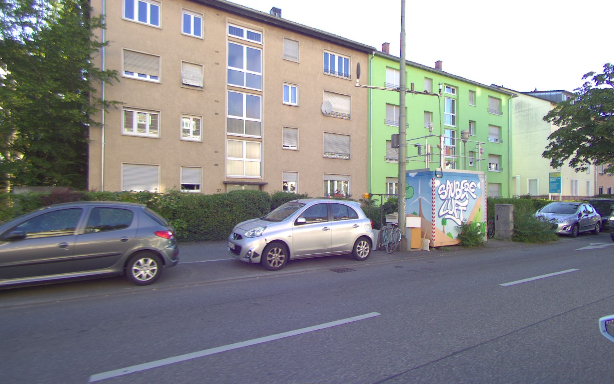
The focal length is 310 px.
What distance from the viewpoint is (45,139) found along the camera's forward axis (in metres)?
13.7

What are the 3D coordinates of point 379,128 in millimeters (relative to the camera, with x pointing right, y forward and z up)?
(5257, 23698, 4770)

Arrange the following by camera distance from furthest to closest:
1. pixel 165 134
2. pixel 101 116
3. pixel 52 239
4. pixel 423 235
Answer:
pixel 165 134 > pixel 101 116 > pixel 423 235 > pixel 52 239

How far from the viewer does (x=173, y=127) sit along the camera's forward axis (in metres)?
16.7

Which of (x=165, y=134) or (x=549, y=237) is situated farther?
(x=165, y=134)

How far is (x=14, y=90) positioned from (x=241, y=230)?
1275 cm

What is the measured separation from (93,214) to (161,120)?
38.7 ft

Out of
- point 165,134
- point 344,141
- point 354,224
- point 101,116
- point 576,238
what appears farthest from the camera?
point 344,141

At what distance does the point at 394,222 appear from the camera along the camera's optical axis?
958cm

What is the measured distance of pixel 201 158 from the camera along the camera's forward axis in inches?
686

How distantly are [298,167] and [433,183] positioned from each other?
1158 cm

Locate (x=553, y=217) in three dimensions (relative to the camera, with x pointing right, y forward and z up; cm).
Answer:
(952, 1227, -85)

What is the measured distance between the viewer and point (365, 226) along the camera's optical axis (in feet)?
27.0

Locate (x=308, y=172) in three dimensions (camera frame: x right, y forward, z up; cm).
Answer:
(-8, 2083, 142)

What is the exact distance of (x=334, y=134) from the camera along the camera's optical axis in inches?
870

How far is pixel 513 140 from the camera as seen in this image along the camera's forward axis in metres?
40.4

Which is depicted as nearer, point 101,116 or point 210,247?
point 210,247

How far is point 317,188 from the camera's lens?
69.6ft

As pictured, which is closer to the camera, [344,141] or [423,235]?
[423,235]

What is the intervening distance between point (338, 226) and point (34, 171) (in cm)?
1363

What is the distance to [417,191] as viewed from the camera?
33.9 feet

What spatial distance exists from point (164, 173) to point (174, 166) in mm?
586

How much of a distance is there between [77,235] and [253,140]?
15.9m
